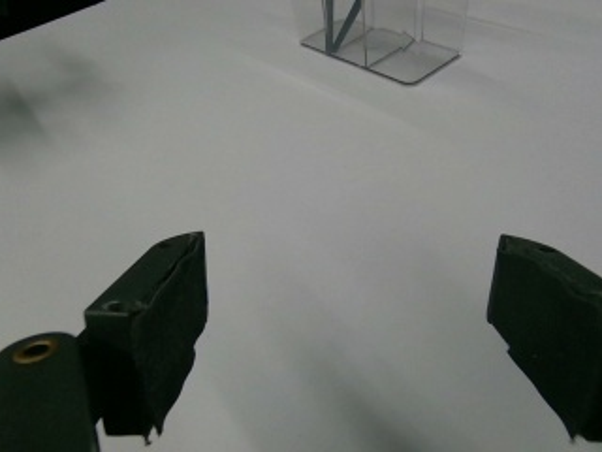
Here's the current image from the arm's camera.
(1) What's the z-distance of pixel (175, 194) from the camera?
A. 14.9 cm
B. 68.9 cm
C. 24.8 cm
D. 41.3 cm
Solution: C.
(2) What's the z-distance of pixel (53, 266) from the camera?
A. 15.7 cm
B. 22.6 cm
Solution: B.
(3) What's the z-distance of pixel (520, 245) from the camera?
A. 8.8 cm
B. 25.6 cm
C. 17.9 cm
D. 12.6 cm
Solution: A.
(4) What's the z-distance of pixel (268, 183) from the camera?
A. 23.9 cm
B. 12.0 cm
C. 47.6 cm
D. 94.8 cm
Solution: A.
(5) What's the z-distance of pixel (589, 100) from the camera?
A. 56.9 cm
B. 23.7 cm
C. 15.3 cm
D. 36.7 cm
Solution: B.
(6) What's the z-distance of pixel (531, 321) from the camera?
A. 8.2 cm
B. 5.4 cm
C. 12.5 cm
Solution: A.
